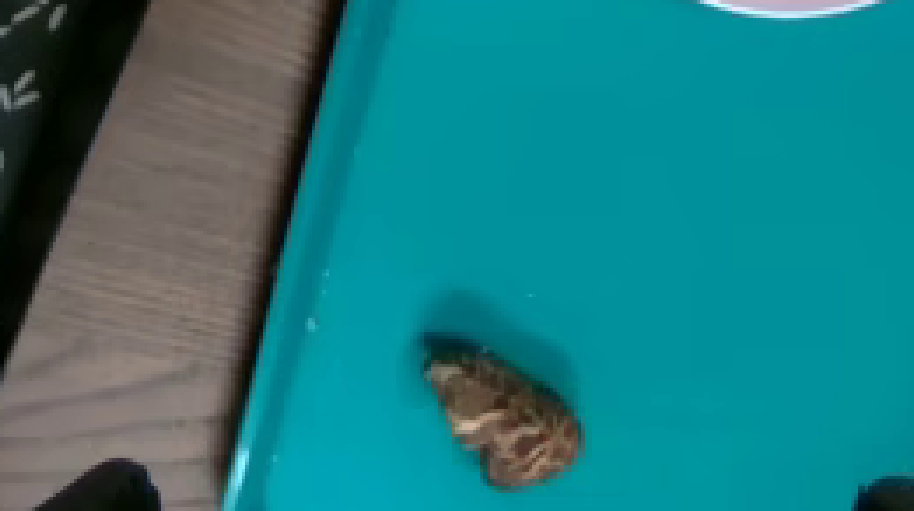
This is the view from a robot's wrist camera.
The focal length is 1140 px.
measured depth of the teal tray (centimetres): 36.2
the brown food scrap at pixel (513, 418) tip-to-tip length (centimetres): 4.9
